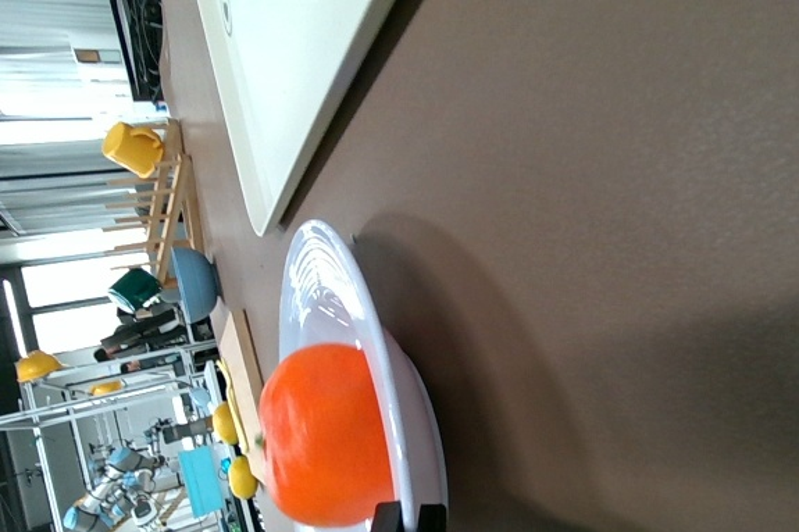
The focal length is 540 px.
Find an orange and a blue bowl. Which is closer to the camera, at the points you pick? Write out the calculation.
Orange: pixel (328, 478), depth ≈ 18.3 cm
Blue bowl: pixel (196, 274), depth ≈ 90.2 cm
Compare the depths: 18.3 < 90.2
Closer to the camera: orange
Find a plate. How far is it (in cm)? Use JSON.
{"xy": [325, 297], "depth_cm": 23.7}
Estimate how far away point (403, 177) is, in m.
0.204
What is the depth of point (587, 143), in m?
0.120
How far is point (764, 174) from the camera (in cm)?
8.7
